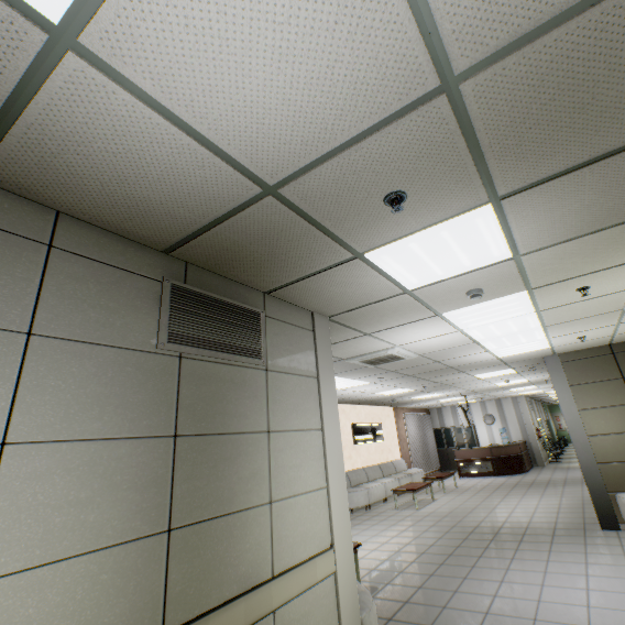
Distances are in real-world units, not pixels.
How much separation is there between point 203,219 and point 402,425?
655 inches

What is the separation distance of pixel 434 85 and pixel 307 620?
11.3 ft

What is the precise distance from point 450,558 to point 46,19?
775 cm

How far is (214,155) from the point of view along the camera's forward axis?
1.68 meters

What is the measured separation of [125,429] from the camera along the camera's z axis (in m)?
1.99

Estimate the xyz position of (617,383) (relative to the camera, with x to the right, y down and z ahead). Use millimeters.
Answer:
(6094, 1402, 6822)

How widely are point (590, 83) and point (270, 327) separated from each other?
8.59 ft

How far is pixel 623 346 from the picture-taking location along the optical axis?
689 cm

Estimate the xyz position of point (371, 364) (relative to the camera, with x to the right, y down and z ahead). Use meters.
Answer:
(1.09, 0.94, 6.47)

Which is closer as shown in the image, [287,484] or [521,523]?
[287,484]

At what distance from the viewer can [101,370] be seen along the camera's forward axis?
197 centimetres

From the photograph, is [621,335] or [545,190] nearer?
[545,190]

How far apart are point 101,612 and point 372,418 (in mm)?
13771

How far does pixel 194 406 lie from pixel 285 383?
3.13 ft

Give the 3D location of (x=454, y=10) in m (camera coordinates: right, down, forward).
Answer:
(0.49, -1.04, 1.14)

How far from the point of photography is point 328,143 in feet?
5.41

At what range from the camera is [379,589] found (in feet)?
17.0

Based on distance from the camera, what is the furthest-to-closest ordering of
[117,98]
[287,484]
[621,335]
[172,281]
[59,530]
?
[621,335]
[287,484]
[172,281]
[59,530]
[117,98]

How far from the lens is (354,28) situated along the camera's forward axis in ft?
3.87

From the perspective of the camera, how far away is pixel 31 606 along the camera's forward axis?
5.02 feet

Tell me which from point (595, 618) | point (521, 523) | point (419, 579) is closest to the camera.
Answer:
point (595, 618)

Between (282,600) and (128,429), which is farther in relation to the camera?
(282,600)

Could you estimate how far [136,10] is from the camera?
110cm
